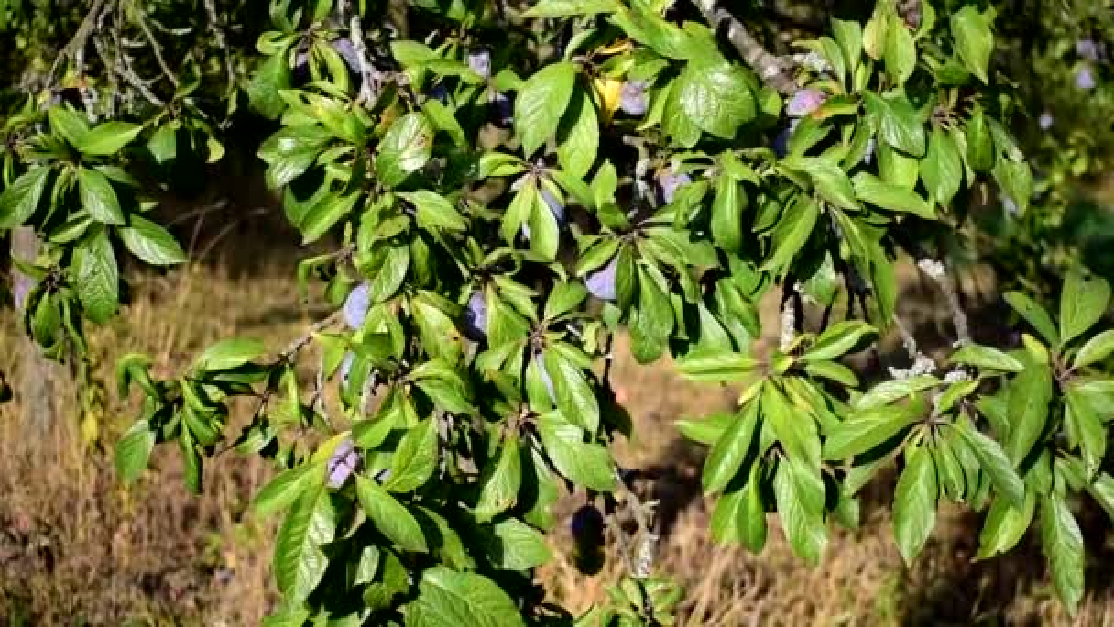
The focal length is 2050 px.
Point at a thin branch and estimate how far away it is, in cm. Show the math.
Pixel: (948, 296)
Edge pixels: (928, 257), (970, 341)
Apparent size = sqrt((970 - 928)**2 + (341 - 257)**2) = 94 px
Physical size ~ 5.6 cm
Distance from the camera = focal length * physical size / apparent size = 2050 * 5.6 / 94 = 122.1 cm
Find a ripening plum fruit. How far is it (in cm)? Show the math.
Pixel: (587, 539)
Edge pixels: (587, 505), (589, 572)
Apparent size = sqrt((589 - 587)**2 + (572 - 505)**2) = 67 px
Physical size ~ 4.6 cm
Distance from the camera = focal length * physical size / apparent size = 2050 * 4.6 / 67 = 140.7 cm
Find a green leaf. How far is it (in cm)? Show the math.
Pixel: (915, 503)
Edge pixels: (909, 563), (922, 448)
Apparent size = sqrt((922 - 909)**2 + (563 - 448)**2) = 116 px
Physical size ~ 6.1 cm
Distance from the camera = focal length * physical size / apparent size = 2050 * 6.1 / 116 = 107.8 cm
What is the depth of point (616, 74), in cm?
115.6
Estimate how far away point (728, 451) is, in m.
1.075
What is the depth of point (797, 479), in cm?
108.1
